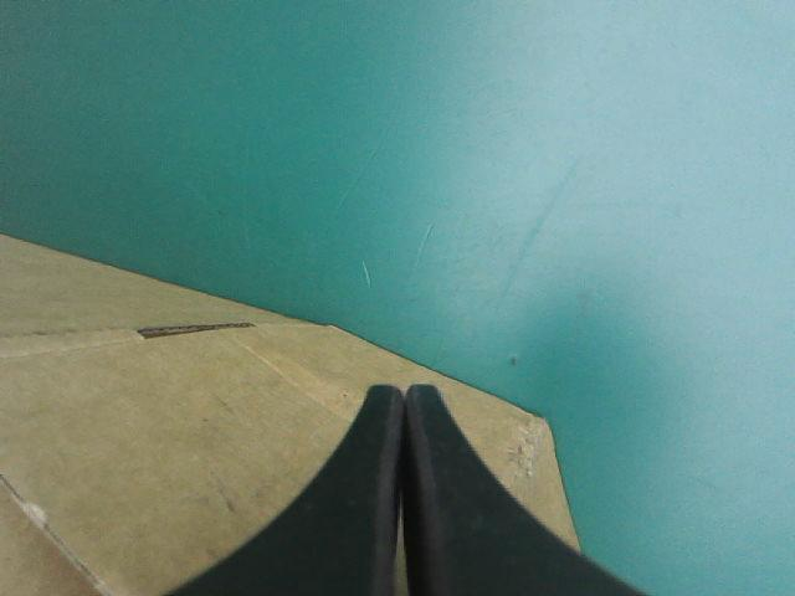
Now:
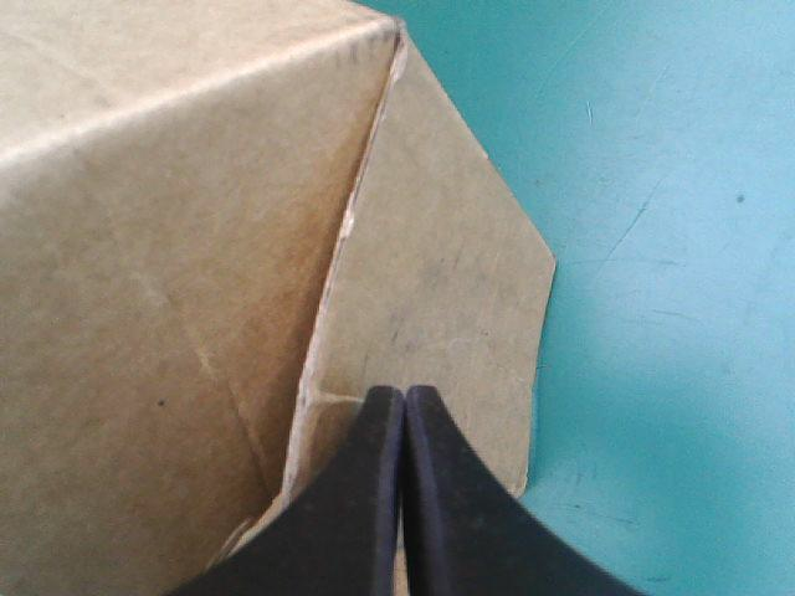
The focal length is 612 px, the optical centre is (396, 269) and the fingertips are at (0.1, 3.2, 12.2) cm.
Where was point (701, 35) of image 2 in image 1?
[456, 192]
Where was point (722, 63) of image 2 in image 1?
[479, 222]
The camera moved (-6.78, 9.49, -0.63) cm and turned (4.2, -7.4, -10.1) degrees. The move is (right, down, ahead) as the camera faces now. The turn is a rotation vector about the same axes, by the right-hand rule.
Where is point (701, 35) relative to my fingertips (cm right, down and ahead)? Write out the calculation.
In image 1: (456, 192)
Lens distortion: small
Corrected for the turn = (456, 192) rotated by (-4.2, 7.4, 10.1) degrees = (545, 255)
Disparity in y = 255 - 35 = 220 px
Pixels from centre = 255 - 269 = -14 px
Depth = (focal length × move down - pixels from centre × move ahead) / disparity = (612 × 9.49 - (-14) × (-0.63)) / 220 = (5807.88 - 8.82) / 220 = 5799.06 / 220 = 26.4 cm
Right of the camera ≈ 13.0 cm
Down from the camera ≈ -10.0 cm
Offset = (right, down, depth) - fingertips = (13.0, -10.0, 26.4) - (0.1, 3.2, 12.2) = (12.9, -13.2, 14.2) cm
Would the fingertips close on that exact spot? no
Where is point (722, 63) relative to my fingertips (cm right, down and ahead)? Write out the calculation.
In image 1: (479, 222)
Lens distortion: small
Corrected for the turn = (479, 222) rotated by (-4.2, 7.4, 10.1) degrees = (564, 289)
Disparity in y = 289 - 63 = 226 px
Pixels from centre = 289 - 269 = 20 px
Depth = (focal length × move down - pixels from centre × move ahead) / disparity = (612 × 9.49 - 20 × (-0.63)) / 226 = (5807.88 - (-12.6)) / 226 = 5820.48 / 226 = 25.8 cm
Right of the camera ≈ 13.6 cm
Down from the camera ≈ -8.6 cm
Offset = (right, down, depth) - fingertips = (13.6, -8.6, 25.8) - (0.1, 3.2, 12.2) = (13.5, -11.8, 13.6) cm
Would the fingertips close on that exact spot? no
